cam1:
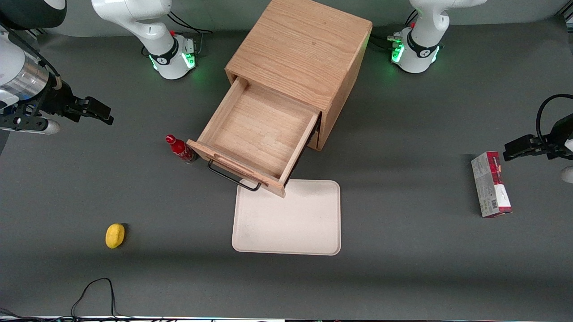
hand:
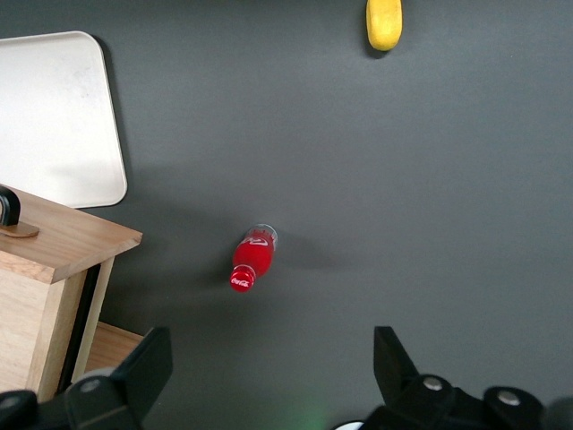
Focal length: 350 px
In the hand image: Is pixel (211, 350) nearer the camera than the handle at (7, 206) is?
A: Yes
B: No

B

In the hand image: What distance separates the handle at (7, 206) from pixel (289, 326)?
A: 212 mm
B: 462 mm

B

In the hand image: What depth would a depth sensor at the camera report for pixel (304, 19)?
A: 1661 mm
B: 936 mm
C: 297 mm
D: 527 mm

D

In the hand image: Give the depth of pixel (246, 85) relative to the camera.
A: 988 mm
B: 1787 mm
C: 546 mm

C

